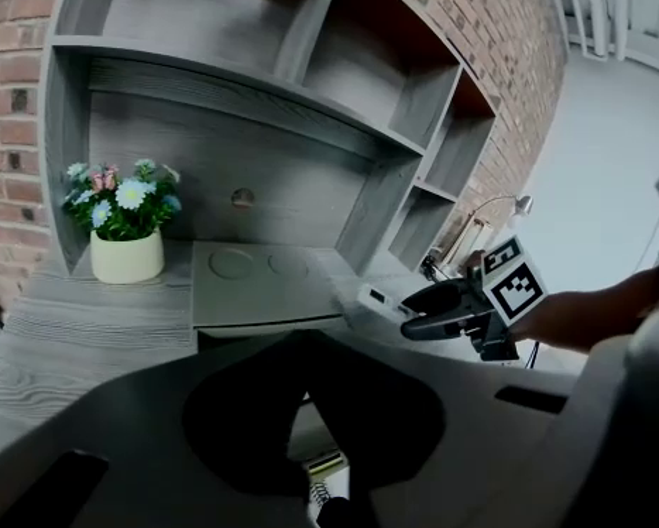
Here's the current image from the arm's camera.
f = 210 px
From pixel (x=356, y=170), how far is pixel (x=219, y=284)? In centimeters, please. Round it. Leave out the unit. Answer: 41
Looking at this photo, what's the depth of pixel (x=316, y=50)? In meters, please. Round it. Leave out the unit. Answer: 0.28
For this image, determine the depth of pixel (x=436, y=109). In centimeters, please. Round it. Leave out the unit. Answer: 35
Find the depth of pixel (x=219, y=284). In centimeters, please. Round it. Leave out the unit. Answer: 30
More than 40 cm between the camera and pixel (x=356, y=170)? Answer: yes
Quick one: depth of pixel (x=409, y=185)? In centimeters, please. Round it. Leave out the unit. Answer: 43
